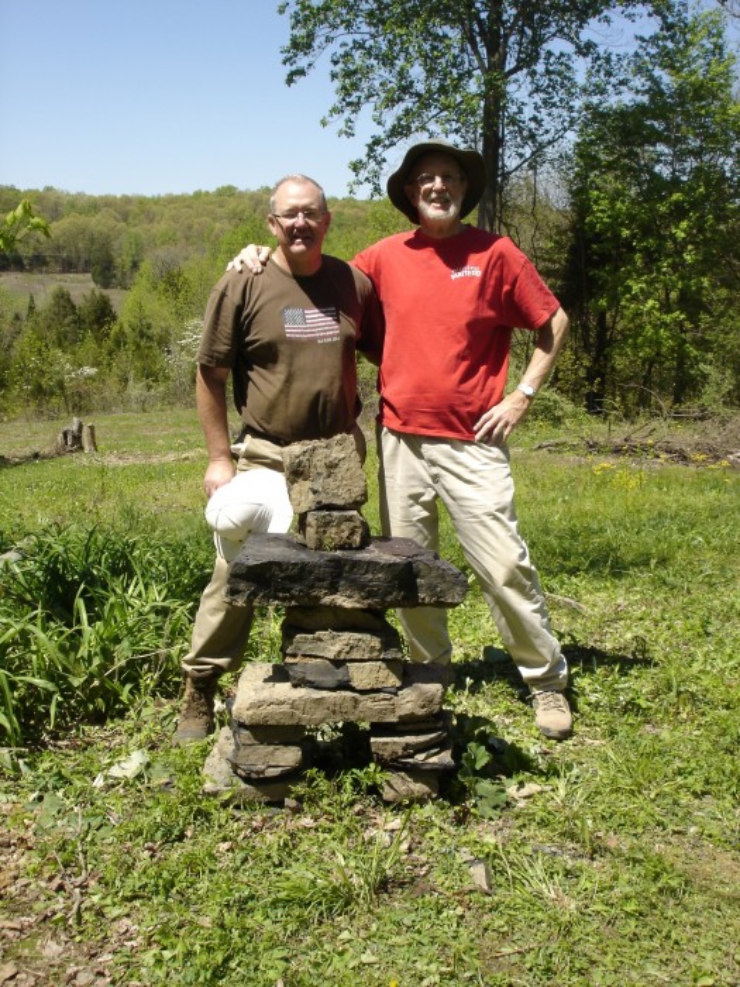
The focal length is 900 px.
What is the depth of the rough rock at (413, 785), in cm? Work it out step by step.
Edges: (381, 787), (439, 787)
True size ≈ 24.2 cm
Size in the image = 439 − 381 = 58 px
Depth = focal length × true size ÷ size in the image = 900 × 24.2 ÷ 58 = 375.5 cm
